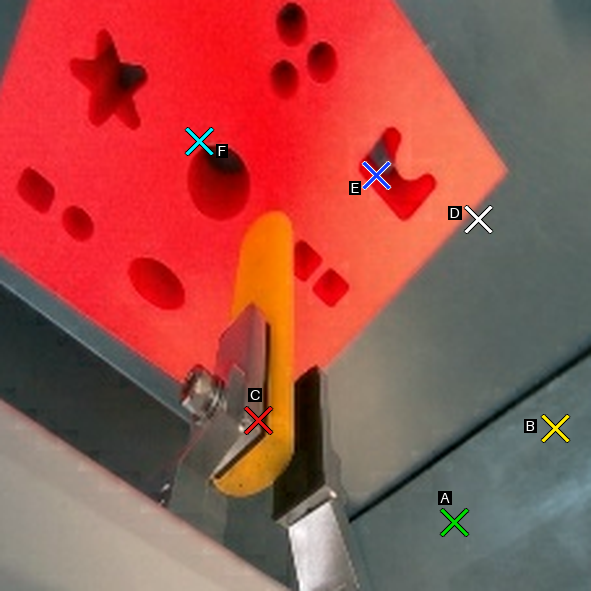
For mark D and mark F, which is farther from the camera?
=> Given mark D and mark F, the farther one from the lens is mark D.
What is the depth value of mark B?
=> Mark B appears at a camera distance of 374 millimeters.
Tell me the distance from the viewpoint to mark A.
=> The distance from the camera to mark A comes out to 419 millimeters.
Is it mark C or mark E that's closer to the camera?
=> Of mark C and mark E, the one in front from the camera's view is mark C.
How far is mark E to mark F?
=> Measured in 3D, the distance from mark E to mark F is 109 millimeters.
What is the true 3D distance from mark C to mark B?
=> In the real scene, mark C and mark B are separated by 365 millimeters, point to point.
